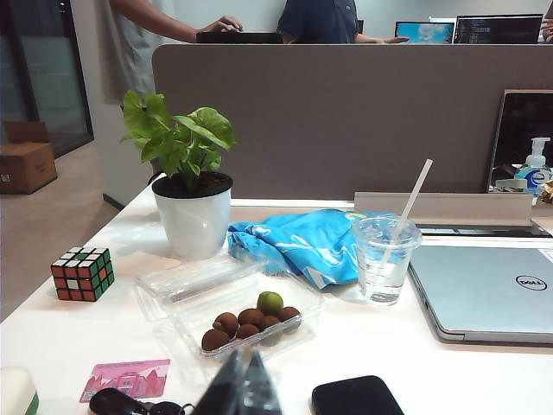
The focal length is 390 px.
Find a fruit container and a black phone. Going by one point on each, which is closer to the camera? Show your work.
Fruit container: at (187, 297), depth: about 57.9 cm
Black phone: at (365, 395), depth: about 40.5 cm
Comparison: 40.5 < 57.9
Answer: black phone
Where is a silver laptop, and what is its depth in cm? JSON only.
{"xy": [482, 294], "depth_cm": 55.2}
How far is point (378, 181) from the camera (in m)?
0.88
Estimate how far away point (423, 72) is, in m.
0.77
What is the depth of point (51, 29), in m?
3.56
